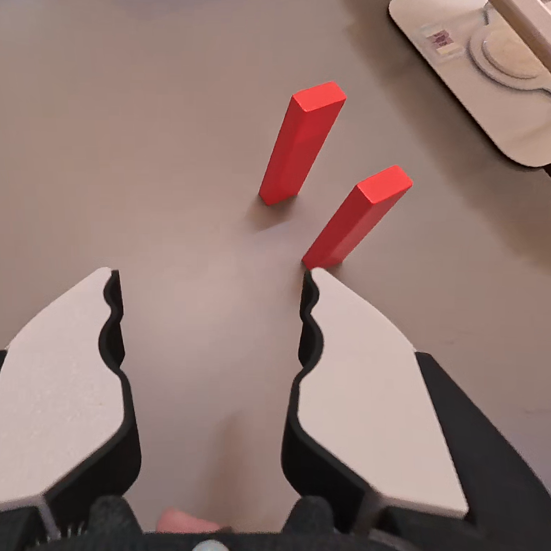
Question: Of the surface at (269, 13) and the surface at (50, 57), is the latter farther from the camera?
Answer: No

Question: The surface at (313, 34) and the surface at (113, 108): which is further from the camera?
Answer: Looks like the surface at (313, 34).

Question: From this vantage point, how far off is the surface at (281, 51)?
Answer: Depth: 37.7 centimeters.

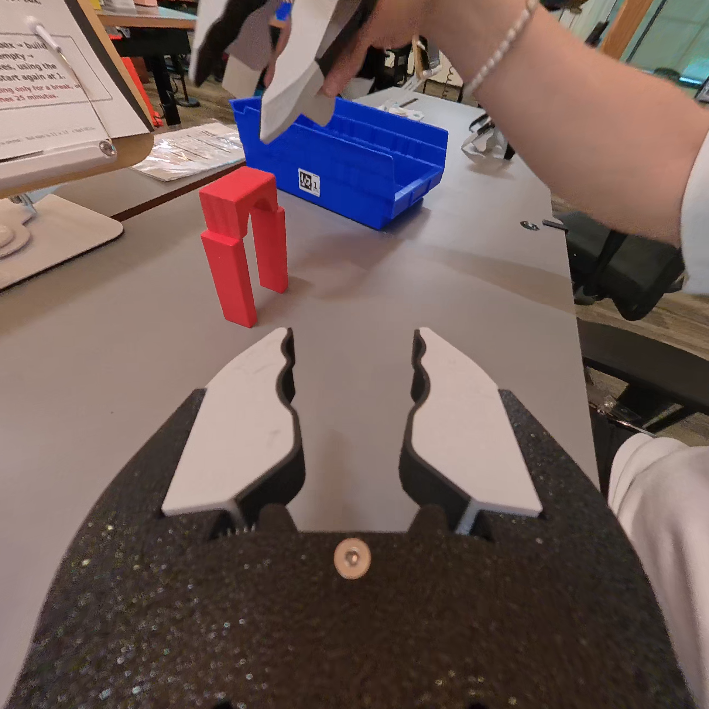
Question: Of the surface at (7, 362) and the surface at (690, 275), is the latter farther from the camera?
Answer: Yes

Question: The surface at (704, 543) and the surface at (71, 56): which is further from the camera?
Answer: Looks like the surface at (71, 56).

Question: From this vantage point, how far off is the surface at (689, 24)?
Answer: Depth: 406.3 centimeters.

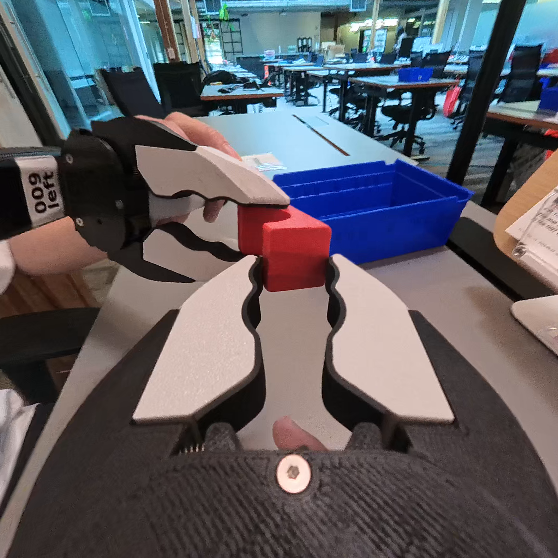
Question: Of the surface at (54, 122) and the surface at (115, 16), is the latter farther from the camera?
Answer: Yes

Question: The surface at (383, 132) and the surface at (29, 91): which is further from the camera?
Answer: Looks like the surface at (383, 132).

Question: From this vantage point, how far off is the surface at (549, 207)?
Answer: Depth: 29.7 centimeters.

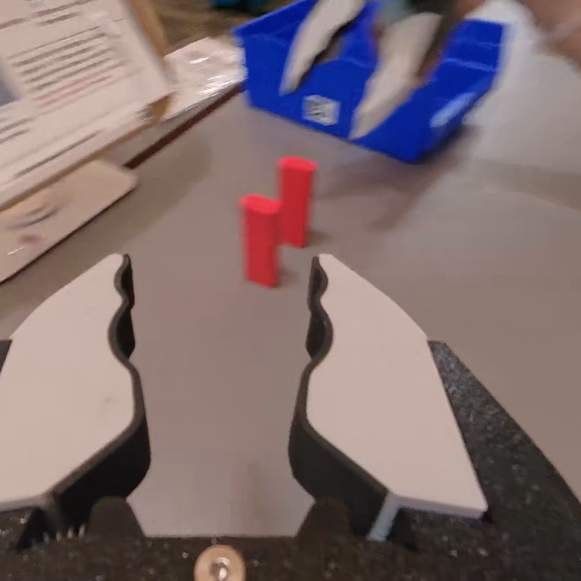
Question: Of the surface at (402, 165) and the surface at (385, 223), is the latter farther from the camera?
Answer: No

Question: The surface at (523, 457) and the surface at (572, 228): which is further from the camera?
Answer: Looks like the surface at (572, 228).

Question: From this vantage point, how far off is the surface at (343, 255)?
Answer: Depth: 42.3 centimeters.

